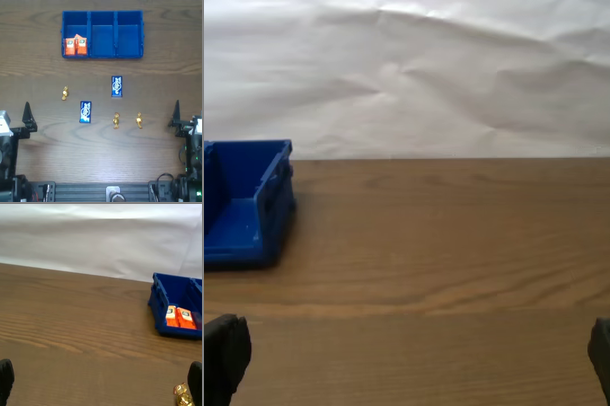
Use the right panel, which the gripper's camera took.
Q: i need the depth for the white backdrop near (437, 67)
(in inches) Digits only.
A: 21.6
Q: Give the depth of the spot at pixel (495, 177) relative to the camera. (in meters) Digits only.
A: 0.570
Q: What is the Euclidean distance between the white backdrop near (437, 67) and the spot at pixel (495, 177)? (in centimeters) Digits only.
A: 18.7
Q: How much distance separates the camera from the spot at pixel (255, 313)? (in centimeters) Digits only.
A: 32.8
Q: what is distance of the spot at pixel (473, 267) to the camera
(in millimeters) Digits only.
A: 381
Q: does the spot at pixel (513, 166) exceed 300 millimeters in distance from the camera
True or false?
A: true
